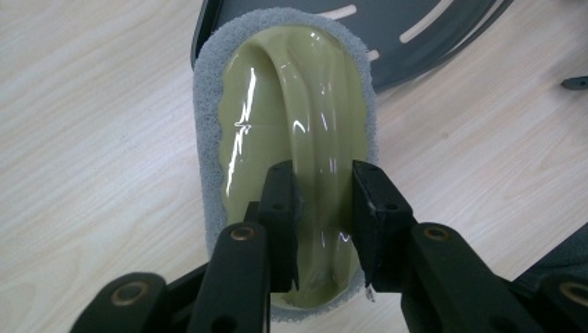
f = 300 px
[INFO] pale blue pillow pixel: Not in frame
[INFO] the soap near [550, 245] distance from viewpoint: Not visible
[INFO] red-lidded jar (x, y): Not in the image
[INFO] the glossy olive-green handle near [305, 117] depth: 9.5 cm
